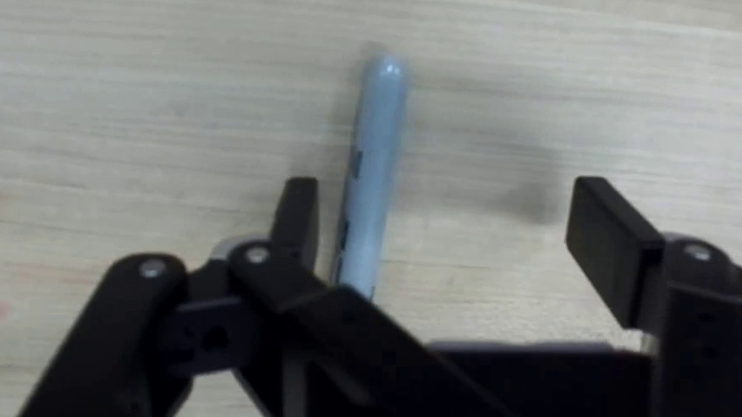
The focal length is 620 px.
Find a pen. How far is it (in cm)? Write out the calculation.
Pixel: (382, 102)
Edge pixels: (348, 171), (394, 179)
Span in the image = √((394 - 348)² + (179 - 171)²) = 47 px
Actual span ≈ 1.2 cm
Distance = focal length × actual span / span in the image = 620 × 1.2 / 47 = 15.8 cm
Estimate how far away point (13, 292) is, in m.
0.16
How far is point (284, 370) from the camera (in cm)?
10.7
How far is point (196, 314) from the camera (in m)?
0.11
